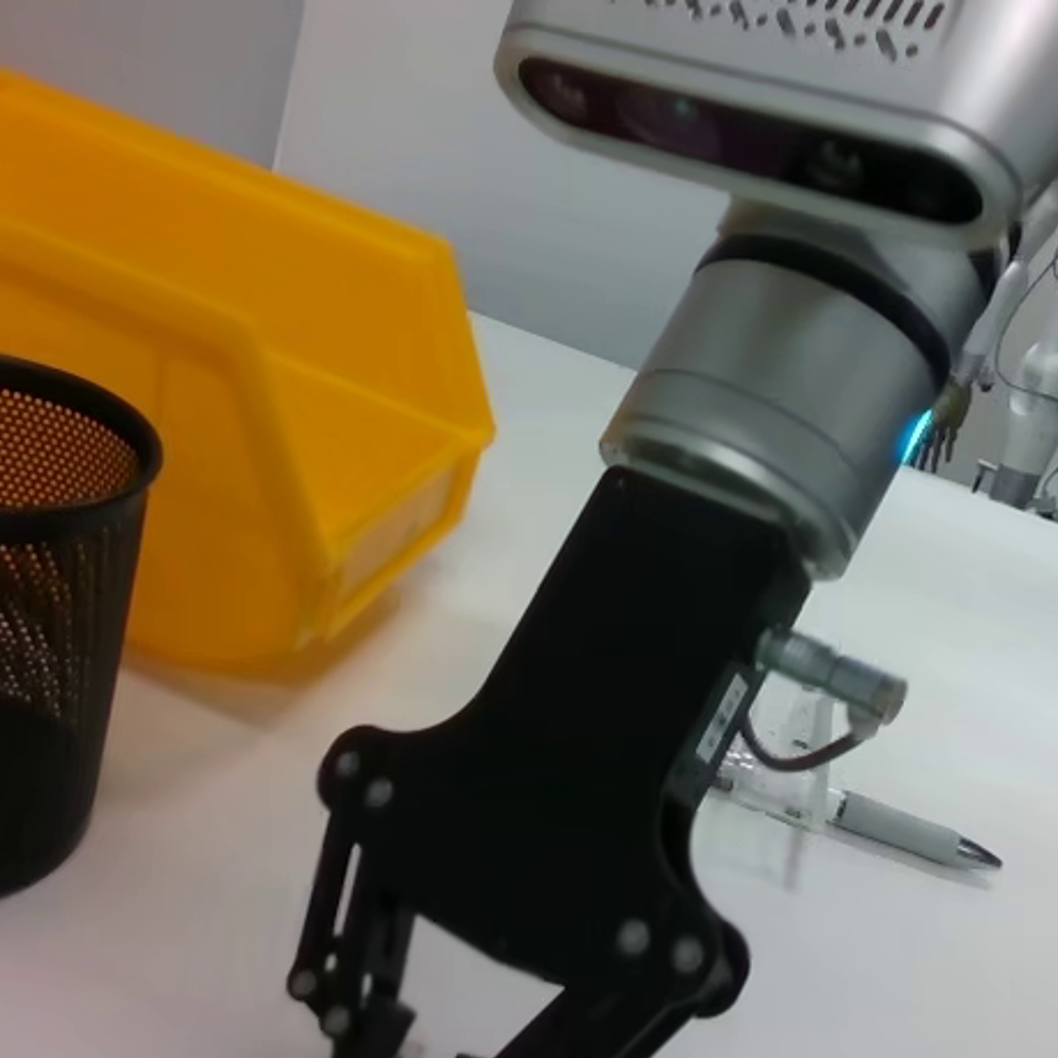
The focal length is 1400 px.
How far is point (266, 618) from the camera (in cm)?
40.9
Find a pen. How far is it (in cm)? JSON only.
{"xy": [860, 817], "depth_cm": 46.0}
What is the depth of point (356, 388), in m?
0.51
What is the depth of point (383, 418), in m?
0.51
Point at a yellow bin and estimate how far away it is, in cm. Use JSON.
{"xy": [286, 328], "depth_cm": 50.9}
